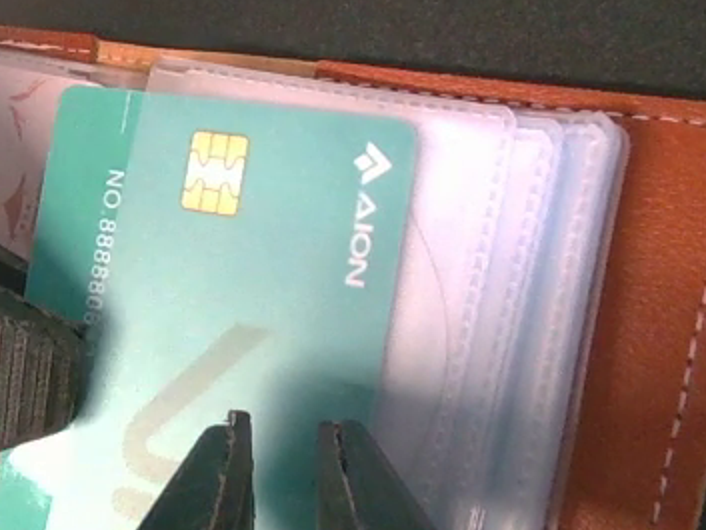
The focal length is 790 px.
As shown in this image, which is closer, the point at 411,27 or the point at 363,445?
the point at 363,445

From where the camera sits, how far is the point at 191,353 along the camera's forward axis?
105 mm

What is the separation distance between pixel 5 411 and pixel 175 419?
0.023 meters

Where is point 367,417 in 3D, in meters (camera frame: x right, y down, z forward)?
(0.001, 0.018, 0.098)

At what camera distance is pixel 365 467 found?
0.270ft

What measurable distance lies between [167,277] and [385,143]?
1.37 inches

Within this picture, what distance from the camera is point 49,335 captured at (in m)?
0.102

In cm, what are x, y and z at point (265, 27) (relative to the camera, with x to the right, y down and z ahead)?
(-1.4, -3.8, 12.0)

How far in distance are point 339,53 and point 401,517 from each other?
0.069 metres

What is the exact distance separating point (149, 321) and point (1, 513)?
0.037 metres

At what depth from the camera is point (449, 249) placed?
9.6 centimetres

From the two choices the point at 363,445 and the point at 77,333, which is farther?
the point at 77,333

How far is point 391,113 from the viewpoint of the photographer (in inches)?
3.95

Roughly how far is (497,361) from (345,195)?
0.027 metres

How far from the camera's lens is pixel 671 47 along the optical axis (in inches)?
3.92

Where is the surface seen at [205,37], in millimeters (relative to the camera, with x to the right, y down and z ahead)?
(-24, -37, 124)

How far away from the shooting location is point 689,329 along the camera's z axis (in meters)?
0.093

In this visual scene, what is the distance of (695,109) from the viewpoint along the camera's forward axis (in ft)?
0.316

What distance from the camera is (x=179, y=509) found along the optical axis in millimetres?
72

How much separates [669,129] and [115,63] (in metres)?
0.084
